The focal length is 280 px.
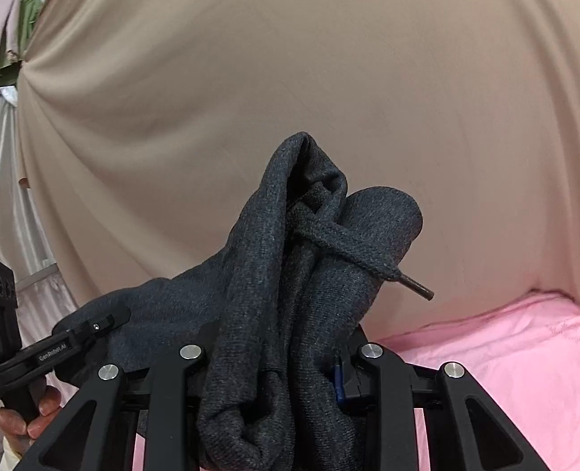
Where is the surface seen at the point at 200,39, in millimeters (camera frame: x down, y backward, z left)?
(-258, -282, 116)

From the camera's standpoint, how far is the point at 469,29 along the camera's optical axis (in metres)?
0.185

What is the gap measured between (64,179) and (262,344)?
30.61 inches

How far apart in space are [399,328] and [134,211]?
515 mm

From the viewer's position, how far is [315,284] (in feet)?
0.325

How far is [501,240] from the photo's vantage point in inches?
10.94

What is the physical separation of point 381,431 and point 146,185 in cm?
45.6

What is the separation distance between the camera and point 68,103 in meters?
0.396

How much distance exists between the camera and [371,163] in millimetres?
283

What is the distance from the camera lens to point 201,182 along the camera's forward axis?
357 millimetres

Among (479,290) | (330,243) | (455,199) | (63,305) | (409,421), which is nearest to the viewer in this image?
(409,421)

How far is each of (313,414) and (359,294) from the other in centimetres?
4.3

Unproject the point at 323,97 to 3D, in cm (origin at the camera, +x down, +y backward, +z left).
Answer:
(-14.7, -27.0, -3.7)

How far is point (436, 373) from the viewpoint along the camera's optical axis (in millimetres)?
75

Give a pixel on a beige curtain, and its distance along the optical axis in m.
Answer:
(324, 86), 0.266 m

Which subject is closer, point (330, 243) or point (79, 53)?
point (330, 243)

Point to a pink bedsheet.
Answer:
(524, 377)

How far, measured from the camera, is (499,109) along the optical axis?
8.31 inches

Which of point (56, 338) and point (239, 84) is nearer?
point (56, 338)
